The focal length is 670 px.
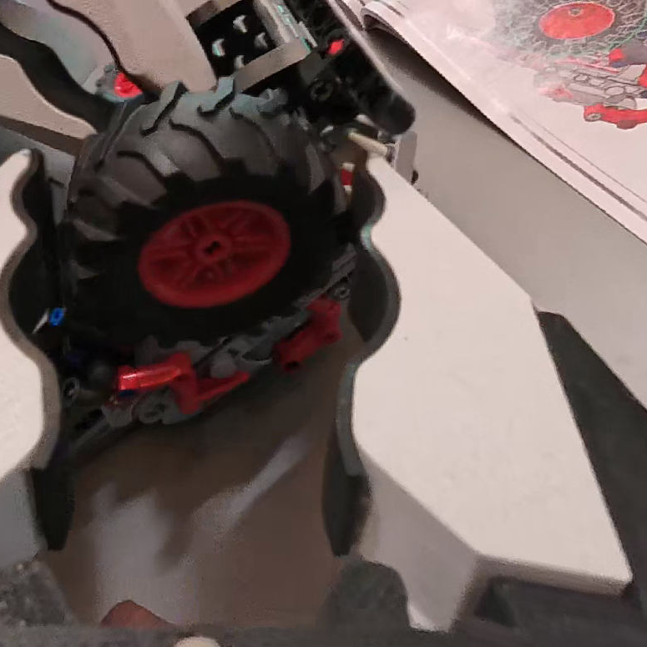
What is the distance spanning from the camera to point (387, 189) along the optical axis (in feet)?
0.387

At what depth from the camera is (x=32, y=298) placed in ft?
0.320

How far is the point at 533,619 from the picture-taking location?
0.067 metres

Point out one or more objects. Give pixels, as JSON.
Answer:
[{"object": "lego monster truck", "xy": [229, 358]}]

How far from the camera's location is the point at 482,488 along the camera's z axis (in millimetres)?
75

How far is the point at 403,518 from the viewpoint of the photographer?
0.243ft
